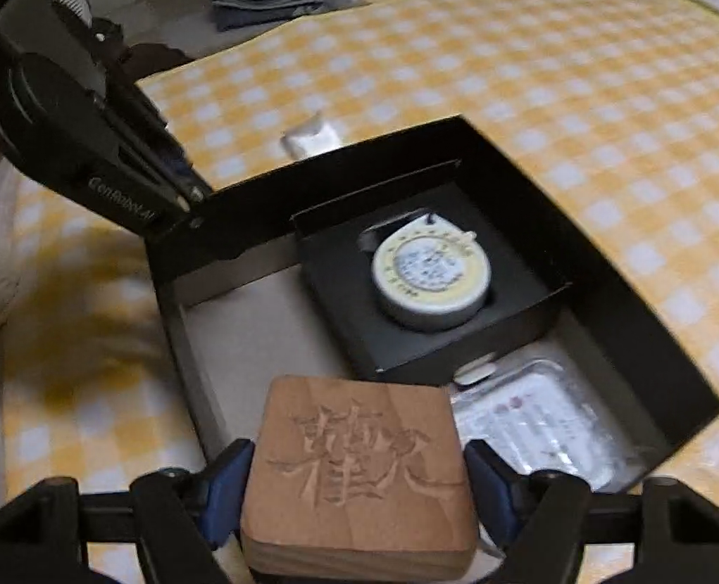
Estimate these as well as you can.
(1) What's the distance to the point at (552, 373) from the camera position, in cm?
Solution: 23.8 cm
(2) I'd like to know which is nearer the camera: the point at (23, 472) or the point at (384, 548).
Solution: The point at (384, 548)
(3) How far is the point at (603, 121) away from the point at (229, 438), in cm?
Solution: 33.7 cm
(4) which is nearer, the point at (603, 121) or the point at (229, 438)
Solution: The point at (229, 438)
(5) If I'm looking through this camera, how far away is the point at (466, 10), in cm?
Solution: 47.0 cm
(6) please estimate depth for the point at (487, 480)
I need it in cm.
Solution: 10.7 cm
(7) I'd like to know the distance between the point at (466, 10) and the point at (23, 472). I need it in cm.
Solution: 53.5 cm
